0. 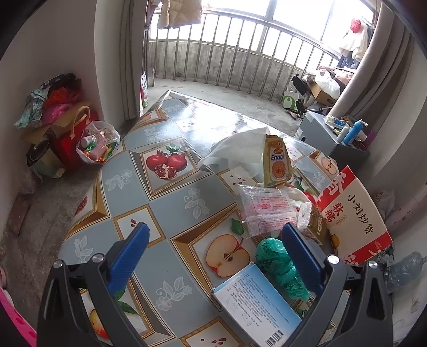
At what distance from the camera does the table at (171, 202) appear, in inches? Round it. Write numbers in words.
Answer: Eleven inches
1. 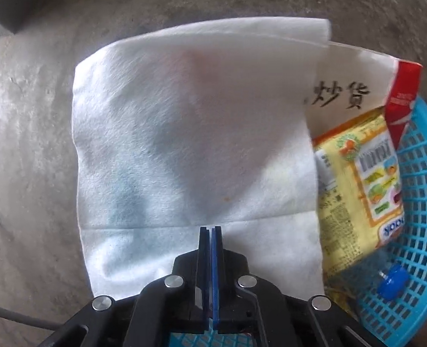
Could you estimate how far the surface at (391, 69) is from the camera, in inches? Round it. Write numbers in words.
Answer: Four inches
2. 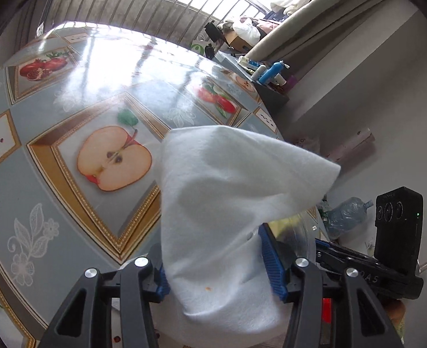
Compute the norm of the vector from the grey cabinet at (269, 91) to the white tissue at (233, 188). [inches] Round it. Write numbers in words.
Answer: Forty-two inches
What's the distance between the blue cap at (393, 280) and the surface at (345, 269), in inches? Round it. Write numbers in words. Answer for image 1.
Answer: Two inches
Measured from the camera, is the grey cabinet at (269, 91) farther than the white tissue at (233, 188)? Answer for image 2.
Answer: Yes
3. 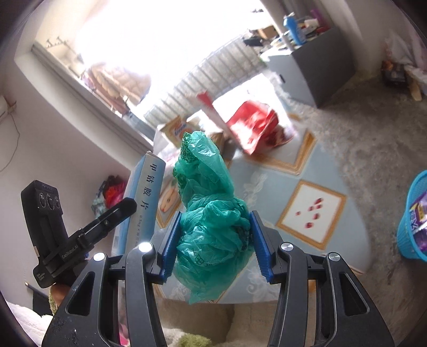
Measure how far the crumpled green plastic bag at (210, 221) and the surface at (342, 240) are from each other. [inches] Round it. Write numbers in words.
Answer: Five inches
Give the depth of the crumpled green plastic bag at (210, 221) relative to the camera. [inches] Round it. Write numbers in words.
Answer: Four inches
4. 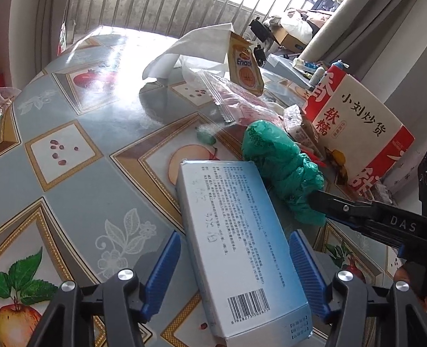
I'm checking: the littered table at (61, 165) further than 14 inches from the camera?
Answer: No
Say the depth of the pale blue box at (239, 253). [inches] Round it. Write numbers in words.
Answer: Five inches
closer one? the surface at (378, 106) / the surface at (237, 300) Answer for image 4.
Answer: The surface at (237, 300)
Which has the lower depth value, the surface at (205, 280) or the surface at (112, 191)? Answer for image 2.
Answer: The surface at (205, 280)
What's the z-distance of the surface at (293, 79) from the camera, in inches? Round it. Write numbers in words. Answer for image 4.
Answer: Thirty-six inches
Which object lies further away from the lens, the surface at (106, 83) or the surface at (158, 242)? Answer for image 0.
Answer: The surface at (106, 83)
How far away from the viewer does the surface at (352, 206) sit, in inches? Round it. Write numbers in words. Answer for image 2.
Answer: Forty-four inches
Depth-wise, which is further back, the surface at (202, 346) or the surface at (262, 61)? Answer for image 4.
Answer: The surface at (262, 61)
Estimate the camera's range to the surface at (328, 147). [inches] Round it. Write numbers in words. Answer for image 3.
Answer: Twenty-six inches
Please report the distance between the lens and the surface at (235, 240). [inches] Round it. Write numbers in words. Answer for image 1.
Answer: Five inches
